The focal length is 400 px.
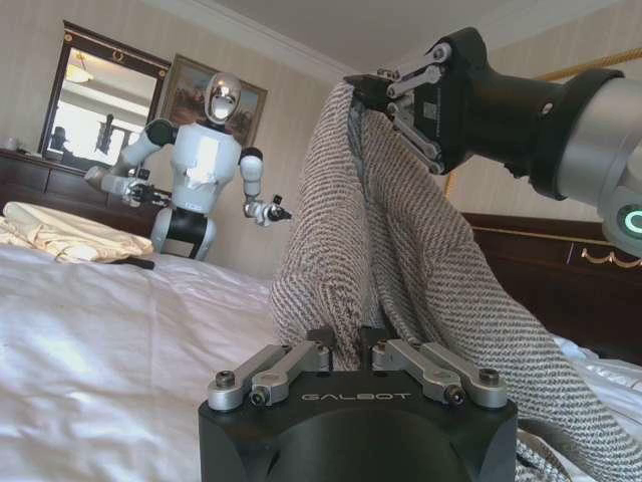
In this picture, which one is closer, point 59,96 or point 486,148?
point 486,148

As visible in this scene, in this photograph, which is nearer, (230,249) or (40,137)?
(40,137)

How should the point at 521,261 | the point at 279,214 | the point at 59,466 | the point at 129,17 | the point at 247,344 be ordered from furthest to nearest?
1. the point at 129,17
2. the point at 521,261
3. the point at 279,214
4. the point at 247,344
5. the point at 59,466

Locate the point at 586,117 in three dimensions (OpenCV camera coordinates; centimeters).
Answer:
(12.3, -6.0, 18.3)

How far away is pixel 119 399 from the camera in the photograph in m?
0.443

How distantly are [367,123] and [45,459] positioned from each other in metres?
0.384

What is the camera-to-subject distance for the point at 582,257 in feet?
5.554

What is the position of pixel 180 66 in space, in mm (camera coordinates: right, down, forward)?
(-1178, -1474, 3233)

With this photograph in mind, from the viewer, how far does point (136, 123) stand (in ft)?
10.302

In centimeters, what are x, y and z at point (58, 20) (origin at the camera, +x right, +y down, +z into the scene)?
(-192.6, -163.9, 285.5)

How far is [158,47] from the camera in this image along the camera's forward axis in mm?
3161

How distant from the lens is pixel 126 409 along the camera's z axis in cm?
42.6

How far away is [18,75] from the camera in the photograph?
9.145 feet

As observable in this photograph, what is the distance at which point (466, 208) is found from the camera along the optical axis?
7.991ft

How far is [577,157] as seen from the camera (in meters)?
0.187

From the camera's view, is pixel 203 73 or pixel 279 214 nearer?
pixel 279 214

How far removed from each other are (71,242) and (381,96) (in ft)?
3.585

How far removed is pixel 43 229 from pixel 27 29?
260.0 cm

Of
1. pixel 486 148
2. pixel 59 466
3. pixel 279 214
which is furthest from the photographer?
pixel 279 214

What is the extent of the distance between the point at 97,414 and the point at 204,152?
4.753ft

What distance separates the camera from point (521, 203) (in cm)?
208.4

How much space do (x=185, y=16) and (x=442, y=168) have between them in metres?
3.672

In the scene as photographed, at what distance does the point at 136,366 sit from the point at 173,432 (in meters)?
0.161
